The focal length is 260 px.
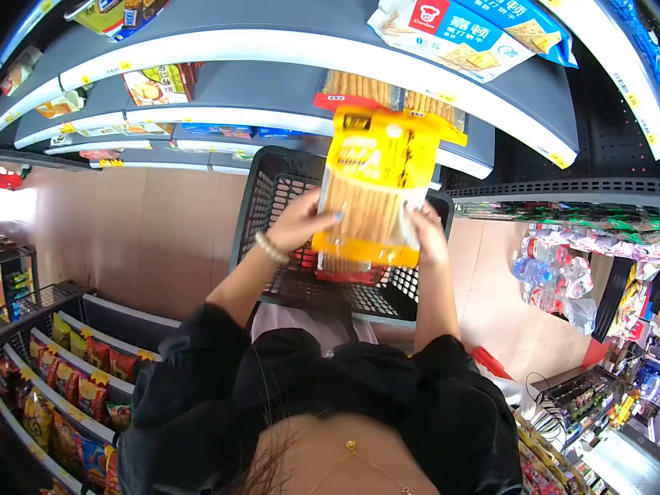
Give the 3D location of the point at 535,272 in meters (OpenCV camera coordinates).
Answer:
(1.375, 0.164, 1.302)

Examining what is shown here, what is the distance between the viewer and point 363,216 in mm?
371

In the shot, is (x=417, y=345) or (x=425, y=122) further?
(x=417, y=345)

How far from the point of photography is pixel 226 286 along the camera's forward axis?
337 mm

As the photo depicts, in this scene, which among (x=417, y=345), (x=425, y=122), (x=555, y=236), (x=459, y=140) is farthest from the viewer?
(x=555, y=236)

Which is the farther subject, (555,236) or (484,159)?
(555,236)

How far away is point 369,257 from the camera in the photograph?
1.246ft

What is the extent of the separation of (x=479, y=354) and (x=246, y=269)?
1761 mm

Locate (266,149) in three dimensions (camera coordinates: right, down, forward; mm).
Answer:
(-145, -222, 540)

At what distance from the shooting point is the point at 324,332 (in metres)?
0.47

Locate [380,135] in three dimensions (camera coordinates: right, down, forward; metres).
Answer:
(0.075, -0.171, 0.357)

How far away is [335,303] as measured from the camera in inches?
24.01

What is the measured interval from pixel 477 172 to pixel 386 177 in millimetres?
355

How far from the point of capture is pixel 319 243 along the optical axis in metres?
0.39

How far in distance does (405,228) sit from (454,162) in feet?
1.11

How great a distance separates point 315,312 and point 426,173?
1.196 feet

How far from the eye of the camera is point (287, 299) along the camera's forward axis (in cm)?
58.6

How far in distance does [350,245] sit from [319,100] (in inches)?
11.08

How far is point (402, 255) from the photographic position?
1.260 feet

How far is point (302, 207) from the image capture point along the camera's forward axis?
374 millimetres

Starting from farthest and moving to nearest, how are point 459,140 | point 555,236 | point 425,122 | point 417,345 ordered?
1. point 555,236
2. point 459,140
3. point 417,345
4. point 425,122

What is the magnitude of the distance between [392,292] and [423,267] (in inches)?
18.16
